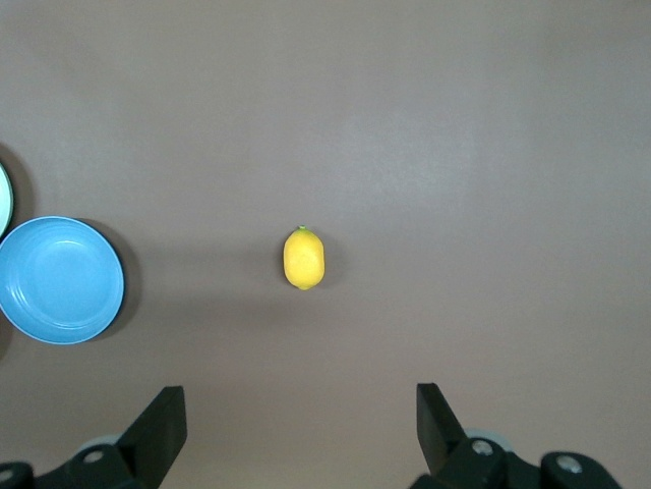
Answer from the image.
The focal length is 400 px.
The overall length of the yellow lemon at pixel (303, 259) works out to 90 millimeters.
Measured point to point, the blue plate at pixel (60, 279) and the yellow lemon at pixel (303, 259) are 386 millimeters apart.
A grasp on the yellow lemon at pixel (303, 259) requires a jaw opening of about 60 millimeters.
